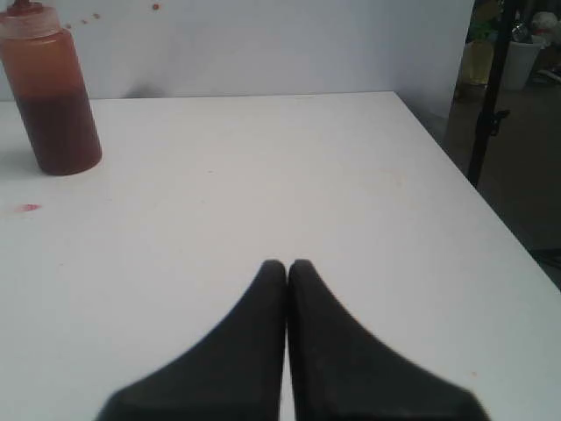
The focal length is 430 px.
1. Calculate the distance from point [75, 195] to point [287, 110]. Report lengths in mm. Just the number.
323
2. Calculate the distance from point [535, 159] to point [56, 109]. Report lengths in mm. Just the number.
2129
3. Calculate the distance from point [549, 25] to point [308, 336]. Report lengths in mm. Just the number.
3373
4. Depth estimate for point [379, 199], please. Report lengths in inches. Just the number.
18.2
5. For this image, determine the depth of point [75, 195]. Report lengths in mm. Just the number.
464
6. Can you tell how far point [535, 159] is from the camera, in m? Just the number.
2.040
